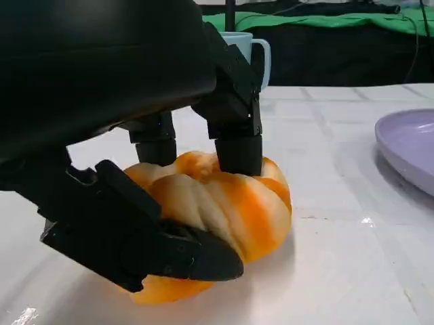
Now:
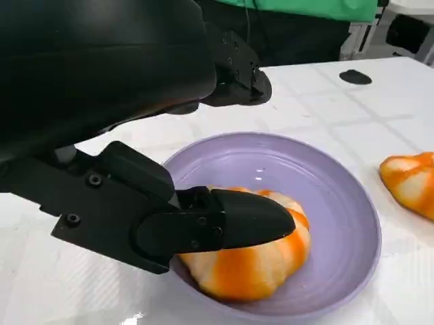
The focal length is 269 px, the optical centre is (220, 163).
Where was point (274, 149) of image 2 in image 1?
out of view
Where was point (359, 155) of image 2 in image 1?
out of view
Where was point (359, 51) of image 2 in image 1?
out of view
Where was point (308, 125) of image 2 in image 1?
out of view
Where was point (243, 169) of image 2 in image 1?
out of view
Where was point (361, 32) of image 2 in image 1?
out of view
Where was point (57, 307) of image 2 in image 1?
[300, 202]
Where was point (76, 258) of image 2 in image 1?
[304, 176]
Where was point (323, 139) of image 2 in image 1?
out of view
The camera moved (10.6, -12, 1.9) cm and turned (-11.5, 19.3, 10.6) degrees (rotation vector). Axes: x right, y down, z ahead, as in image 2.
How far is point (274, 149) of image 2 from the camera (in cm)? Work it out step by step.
In image 1: out of view, so can't triangulate
Depth ≈ 29.9 cm
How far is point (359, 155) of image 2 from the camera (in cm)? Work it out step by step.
In image 1: out of view, so can't triangulate
Depth ≈ 32.5 cm
